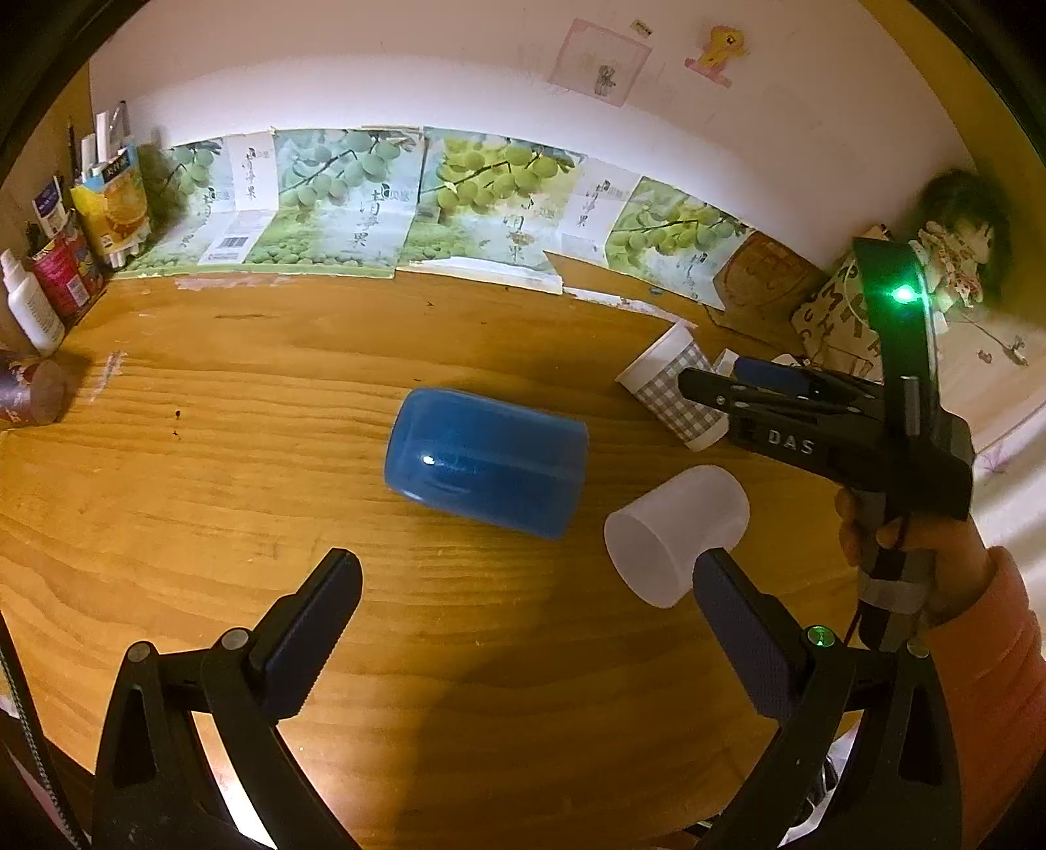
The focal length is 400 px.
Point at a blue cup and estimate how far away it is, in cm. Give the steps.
Pixel: (484, 459)
Endpoints: (390, 435), (582, 484)
Span in the image = √((582 - 390)² + (484 - 435)²) = 198 px
Physical span ≈ 10.1 cm
Depth = focal length × physical span / span in the image = 400 × 10.1 / 198 = 20.4 cm
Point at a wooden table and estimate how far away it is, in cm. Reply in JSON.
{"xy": [197, 497], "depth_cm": 19.1}
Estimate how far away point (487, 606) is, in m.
0.22
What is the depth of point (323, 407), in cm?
24.4
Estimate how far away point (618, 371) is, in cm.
32.8
